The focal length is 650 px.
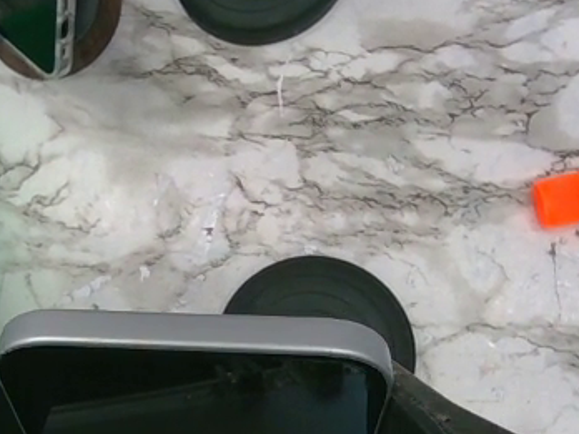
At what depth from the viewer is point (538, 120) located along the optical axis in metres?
0.39

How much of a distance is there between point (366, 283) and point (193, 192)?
118mm

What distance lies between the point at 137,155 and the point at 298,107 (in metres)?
0.10

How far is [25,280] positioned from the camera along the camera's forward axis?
39.7cm

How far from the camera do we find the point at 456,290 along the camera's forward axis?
0.38 meters

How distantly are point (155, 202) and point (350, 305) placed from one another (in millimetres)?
135

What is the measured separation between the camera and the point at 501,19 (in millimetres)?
402

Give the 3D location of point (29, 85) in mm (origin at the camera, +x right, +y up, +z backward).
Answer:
(-170, 86, -421)

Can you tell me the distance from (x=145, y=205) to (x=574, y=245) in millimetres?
247

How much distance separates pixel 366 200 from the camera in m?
0.39

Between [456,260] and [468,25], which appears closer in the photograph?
[456,260]

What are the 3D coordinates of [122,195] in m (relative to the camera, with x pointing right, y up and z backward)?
(-0.104, 0.013, -0.401)

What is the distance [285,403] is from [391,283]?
270mm

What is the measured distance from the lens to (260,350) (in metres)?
0.10

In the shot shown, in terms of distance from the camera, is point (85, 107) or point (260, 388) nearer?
point (260, 388)

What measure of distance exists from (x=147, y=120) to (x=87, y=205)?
65mm

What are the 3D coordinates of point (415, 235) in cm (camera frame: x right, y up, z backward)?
(7.1, -1.1, -38.3)

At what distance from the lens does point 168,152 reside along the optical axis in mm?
404

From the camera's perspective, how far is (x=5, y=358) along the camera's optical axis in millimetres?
106

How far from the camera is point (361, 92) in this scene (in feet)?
1.31

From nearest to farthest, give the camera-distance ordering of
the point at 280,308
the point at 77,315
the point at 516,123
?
the point at 77,315 → the point at 280,308 → the point at 516,123

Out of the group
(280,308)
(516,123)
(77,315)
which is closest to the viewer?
(77,315)

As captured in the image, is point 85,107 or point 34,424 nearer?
point 34,424
